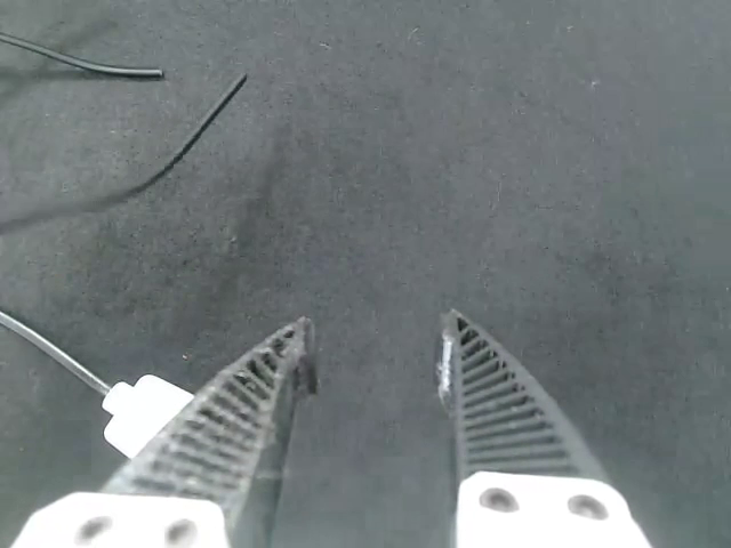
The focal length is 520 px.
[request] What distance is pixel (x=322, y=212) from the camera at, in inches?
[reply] About 9.5 in.
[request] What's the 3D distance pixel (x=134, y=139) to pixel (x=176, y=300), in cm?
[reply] About 8.1 cm.
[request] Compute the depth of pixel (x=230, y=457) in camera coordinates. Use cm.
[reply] About 8.9 cm.
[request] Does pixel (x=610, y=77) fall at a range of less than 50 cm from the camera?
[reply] Yes.
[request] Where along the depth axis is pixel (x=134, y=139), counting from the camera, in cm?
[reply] About 24.2 cm.
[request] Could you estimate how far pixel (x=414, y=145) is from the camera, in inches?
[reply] About 10.1 in.
